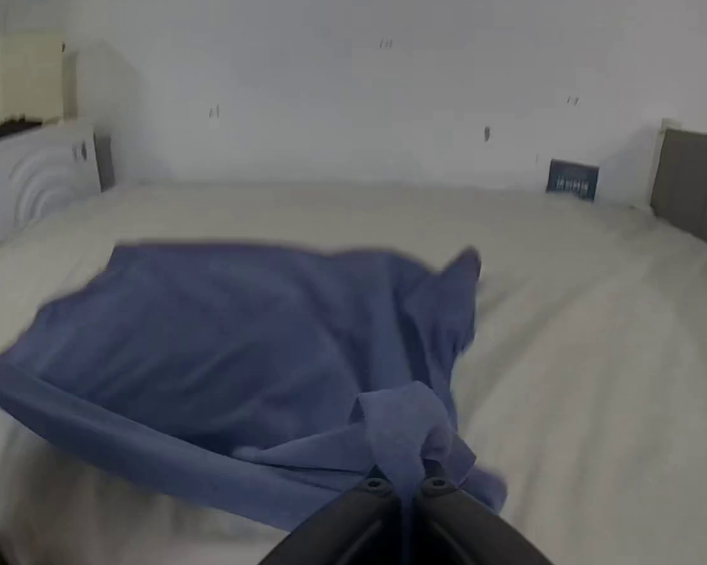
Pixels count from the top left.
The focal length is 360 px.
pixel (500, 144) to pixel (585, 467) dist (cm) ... 109
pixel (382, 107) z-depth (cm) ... 111
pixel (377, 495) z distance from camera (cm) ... 8
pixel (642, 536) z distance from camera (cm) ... 14
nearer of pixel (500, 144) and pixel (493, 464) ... pixel (493, 464)
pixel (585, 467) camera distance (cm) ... 20
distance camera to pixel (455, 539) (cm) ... 6
